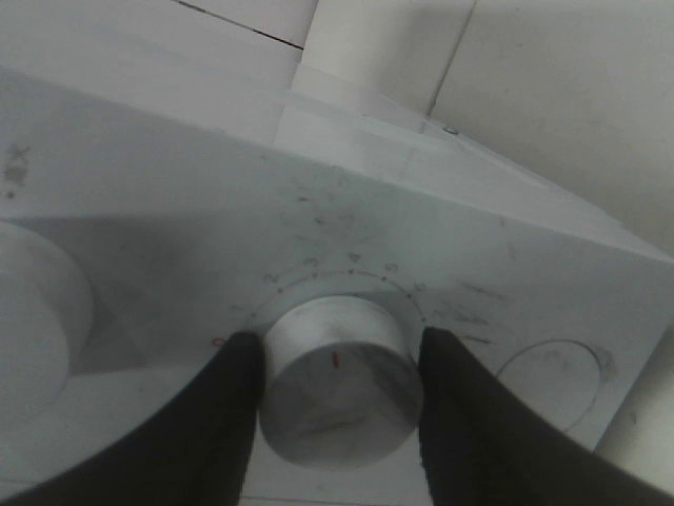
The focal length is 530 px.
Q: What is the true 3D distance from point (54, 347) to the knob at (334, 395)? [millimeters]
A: ~54 millimeters
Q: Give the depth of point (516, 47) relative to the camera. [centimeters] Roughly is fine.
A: ~29 centimeters
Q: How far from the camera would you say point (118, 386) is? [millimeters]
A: ~120 millimeters
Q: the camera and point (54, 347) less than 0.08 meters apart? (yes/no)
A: no
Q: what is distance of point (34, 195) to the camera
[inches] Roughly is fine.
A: ~4 inches
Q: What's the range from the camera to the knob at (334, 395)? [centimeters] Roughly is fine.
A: ~11 centimeters
